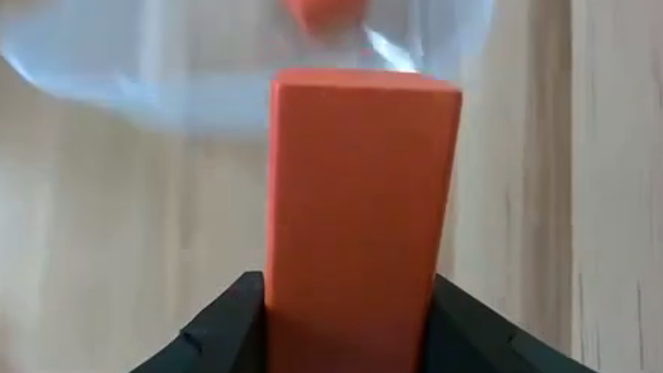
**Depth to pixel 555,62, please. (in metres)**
0.207 m

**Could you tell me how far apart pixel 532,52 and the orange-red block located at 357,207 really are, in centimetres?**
16.0 cm

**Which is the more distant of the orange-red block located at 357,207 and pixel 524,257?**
pixel 524,257

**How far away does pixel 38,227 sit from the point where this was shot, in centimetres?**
21.2 cm

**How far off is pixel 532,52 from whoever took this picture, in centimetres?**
20.8 cm

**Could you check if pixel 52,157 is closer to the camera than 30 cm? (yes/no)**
yes

